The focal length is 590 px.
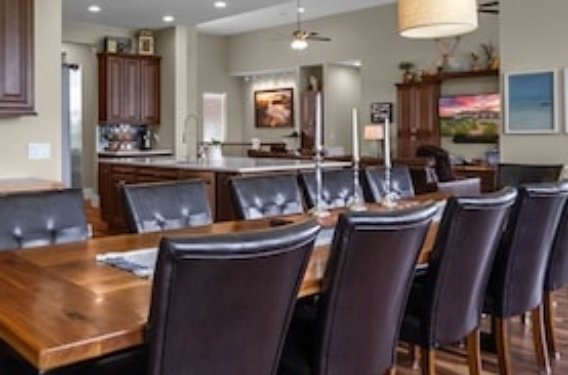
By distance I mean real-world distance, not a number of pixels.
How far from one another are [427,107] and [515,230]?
19.7 feet

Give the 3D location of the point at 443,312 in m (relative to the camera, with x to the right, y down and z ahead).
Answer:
(0.62, 0.48, 2.38)

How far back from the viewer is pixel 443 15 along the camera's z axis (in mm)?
3129

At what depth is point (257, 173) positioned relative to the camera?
5.03 metres

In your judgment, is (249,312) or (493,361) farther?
(493,361)

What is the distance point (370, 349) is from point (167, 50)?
7986 mm

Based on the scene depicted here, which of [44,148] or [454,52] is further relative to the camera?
[454,52]

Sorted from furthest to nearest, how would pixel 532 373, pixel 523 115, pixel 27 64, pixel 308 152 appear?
pixel 308 152, pixel 523 115, pixel 27 64, pixel 532 373

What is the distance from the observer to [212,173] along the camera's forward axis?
17.7 feet

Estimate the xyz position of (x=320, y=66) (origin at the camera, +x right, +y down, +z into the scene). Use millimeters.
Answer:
(638, -2174, 10337)

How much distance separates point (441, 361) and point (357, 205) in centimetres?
93

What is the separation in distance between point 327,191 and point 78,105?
21.1ft

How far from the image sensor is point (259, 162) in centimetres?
628

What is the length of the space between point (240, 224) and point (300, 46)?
658 centimetres

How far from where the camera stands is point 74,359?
133 centimetres

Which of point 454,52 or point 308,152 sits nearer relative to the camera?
point 454,52

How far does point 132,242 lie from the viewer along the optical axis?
2.40 metres

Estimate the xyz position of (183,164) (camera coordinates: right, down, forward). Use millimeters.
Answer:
(-1049, -249, 6046)

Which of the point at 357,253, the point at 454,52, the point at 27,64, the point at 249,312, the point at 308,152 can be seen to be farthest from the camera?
the point at 308,152

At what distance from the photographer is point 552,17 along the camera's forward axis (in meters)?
5.13

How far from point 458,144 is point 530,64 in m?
2.93

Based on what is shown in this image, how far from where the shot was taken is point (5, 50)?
144 inches

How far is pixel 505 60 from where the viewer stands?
546 centimetres
